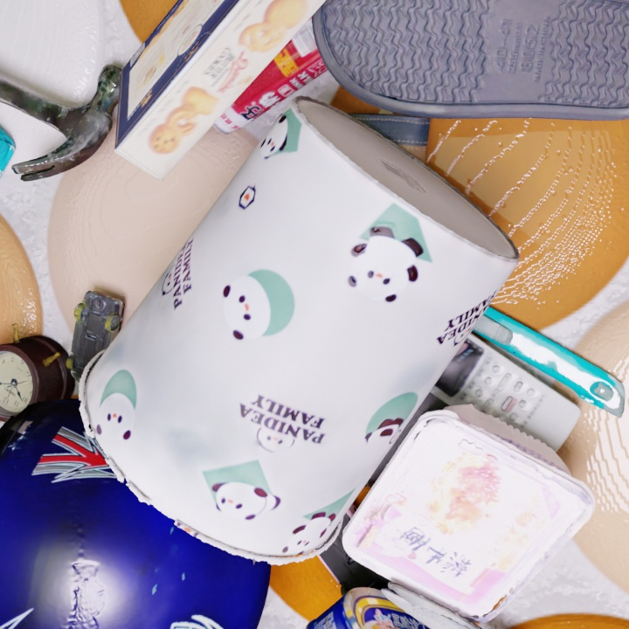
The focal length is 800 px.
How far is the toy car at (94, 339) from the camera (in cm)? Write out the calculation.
Edge pixels: (91, 291), (78, 380)
Real size ≈ 8.6 cm
Size in the image = √((91 - 78)² + (380 - 291)²) = 90 px
Depth = focal length · real size / size in the image = 800 · 8.6 / 90 = 76.4 cm
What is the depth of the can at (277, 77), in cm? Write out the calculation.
Edge pixels: (312, 25), (217, 129)
Real size ≈ 11.5 cm
Size in the image = √((312 - 217)² + (129 - 25)²) = 141 px
Depth = focal length · real size / size in the image = 800 · 11.5 / 141 = 65.2 cm
